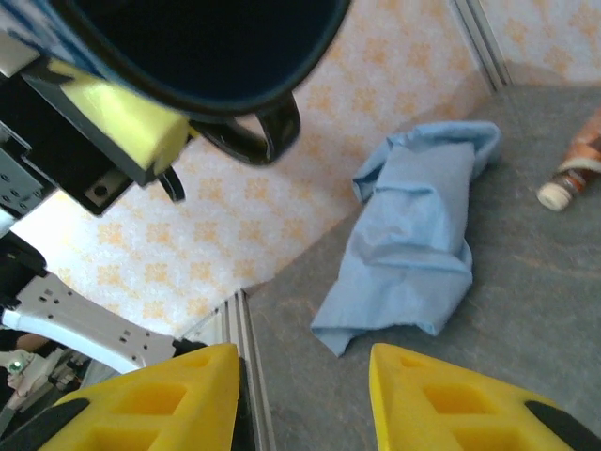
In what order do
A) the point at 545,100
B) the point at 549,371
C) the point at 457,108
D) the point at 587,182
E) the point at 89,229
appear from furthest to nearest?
the point at 457,108, the point at 89,229, the point at 545,100, the point at 587,182, the point at 549,371

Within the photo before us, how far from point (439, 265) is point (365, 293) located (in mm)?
101

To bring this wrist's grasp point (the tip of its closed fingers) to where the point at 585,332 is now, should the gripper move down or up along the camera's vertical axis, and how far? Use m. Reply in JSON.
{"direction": "down", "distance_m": 0.068}

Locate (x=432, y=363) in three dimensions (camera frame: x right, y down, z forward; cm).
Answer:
(2.7, 3.0, 7.8)

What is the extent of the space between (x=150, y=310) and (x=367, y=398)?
1.857ft

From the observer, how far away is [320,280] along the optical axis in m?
0.68

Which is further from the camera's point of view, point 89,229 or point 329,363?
point 89,229

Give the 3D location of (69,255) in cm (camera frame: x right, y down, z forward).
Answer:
(-47.0, 6.6, 73.0)

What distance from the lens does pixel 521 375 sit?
35.1 cm

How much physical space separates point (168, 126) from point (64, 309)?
42.8 centimetres

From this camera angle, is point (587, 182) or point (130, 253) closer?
point (587, 182)

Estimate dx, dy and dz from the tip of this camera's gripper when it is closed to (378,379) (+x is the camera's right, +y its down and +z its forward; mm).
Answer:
(17, 0, -11)

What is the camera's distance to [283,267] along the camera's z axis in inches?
33.50

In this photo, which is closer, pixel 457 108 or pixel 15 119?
pixel 15 119

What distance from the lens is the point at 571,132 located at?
540 millimetres

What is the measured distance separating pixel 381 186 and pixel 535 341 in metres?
0.30

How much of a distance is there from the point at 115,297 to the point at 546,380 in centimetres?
77.6

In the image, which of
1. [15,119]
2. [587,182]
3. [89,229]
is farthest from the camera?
[89,229]

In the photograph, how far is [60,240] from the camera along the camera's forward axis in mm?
714

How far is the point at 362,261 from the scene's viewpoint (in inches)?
20.58

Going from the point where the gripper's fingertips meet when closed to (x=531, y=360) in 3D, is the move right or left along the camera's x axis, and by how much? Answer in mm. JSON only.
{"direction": "right", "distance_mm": 221}

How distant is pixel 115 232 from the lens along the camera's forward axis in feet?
2.41

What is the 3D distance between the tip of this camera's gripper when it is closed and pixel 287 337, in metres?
0.55

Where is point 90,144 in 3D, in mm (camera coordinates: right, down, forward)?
(-101, -37, 171)

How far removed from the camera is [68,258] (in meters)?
0.73

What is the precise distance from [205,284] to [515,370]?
2.079 feet

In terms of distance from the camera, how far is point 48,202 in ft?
2.25
